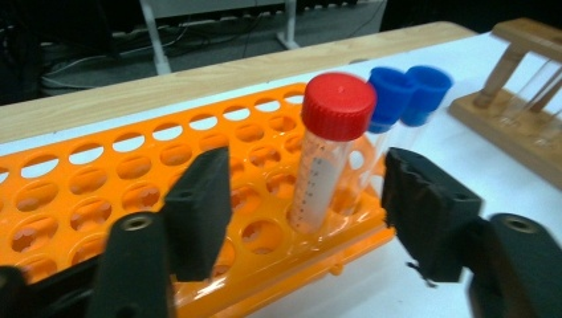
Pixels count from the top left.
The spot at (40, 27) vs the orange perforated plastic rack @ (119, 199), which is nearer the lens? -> the orange perforated plastic rack @ (119, 199)
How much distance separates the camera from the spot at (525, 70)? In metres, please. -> 0.350 metres
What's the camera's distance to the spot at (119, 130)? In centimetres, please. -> 17.4 centimetres
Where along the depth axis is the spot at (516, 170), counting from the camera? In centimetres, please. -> 23.1 centimetres
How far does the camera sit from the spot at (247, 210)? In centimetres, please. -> 14.0 centimetres
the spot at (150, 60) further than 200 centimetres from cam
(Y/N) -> N
